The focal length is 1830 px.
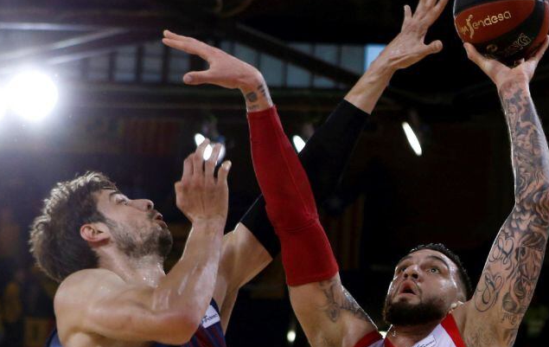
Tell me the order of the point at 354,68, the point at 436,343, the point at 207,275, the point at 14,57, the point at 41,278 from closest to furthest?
the point at 207,275 → the point at 436,343 → the point at 14,57 → the point at 41,278 → the point at 354,68

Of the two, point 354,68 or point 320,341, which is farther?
point 354,68

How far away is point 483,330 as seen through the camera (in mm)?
6020

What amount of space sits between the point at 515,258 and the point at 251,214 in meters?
1.31

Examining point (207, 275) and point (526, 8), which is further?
point (526, 8)

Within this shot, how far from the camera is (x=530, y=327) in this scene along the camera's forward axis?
1890 cm

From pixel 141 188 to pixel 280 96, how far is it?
4.56 metres

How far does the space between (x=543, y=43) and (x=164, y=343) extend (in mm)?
1926

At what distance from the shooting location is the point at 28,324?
17399mm

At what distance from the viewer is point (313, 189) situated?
260 inches

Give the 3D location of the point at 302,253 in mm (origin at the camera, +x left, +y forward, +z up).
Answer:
(-96, 6351, -279)

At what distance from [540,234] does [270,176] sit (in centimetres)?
93

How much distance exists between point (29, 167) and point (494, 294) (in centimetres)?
1613

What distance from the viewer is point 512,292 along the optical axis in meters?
5.89

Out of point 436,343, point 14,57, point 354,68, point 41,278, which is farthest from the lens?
point 354,68

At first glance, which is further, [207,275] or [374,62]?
[374,62]

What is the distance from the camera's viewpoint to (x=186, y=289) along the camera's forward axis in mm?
5169

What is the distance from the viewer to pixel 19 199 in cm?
2064

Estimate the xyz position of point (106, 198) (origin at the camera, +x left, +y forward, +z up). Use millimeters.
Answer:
(563, 6151, -84)

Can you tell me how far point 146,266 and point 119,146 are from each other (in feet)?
56.2

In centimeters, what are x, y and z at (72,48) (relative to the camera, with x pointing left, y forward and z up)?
(163, 1475, 100)

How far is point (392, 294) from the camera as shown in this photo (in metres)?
6.64

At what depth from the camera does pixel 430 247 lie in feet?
23.2
